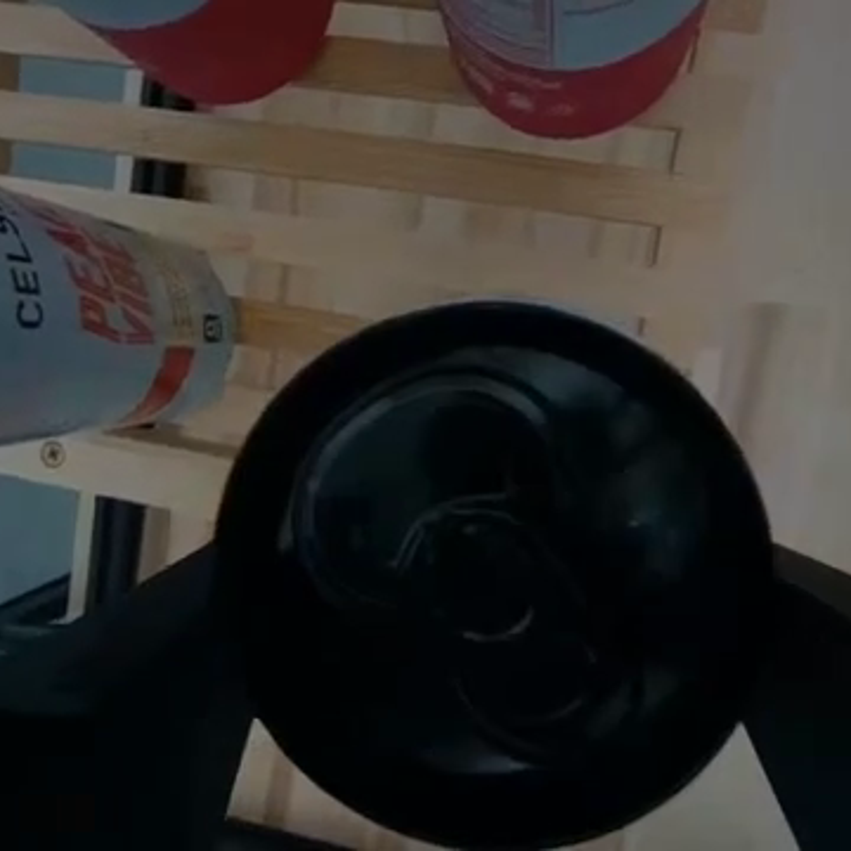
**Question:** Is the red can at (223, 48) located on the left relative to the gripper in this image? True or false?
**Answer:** True.

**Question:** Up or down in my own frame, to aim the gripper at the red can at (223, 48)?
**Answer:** Up.

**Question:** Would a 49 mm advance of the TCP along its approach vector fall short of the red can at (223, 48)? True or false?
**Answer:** True.

